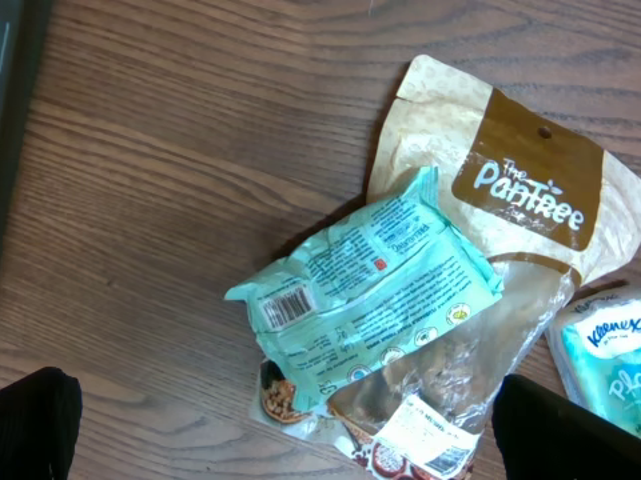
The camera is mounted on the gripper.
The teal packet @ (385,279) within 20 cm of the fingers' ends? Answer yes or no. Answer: Yes.
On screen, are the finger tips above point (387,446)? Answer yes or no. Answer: Yes.
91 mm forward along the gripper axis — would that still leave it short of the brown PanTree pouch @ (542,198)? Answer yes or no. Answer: Yes.
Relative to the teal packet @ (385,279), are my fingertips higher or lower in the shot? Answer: Lower.
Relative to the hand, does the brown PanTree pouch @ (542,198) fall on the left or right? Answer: Right.
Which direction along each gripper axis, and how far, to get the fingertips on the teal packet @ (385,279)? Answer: 5.2 cm right / 3.9 cm down / 11.5 cm forward.
